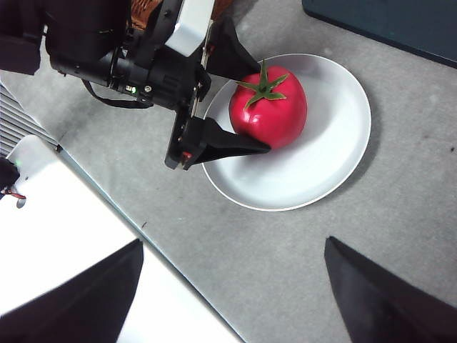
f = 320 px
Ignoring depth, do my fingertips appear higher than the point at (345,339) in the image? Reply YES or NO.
YES.

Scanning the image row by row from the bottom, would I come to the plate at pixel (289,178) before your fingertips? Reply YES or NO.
NO.

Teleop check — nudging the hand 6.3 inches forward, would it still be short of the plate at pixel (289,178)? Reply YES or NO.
YES.

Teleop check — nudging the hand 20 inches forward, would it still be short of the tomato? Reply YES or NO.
NO.

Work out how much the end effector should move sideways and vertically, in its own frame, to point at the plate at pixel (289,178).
Right by 2 inches / down by 2 inches.

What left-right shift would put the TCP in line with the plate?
Right by 2 inches.

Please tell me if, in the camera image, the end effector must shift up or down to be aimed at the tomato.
Up.

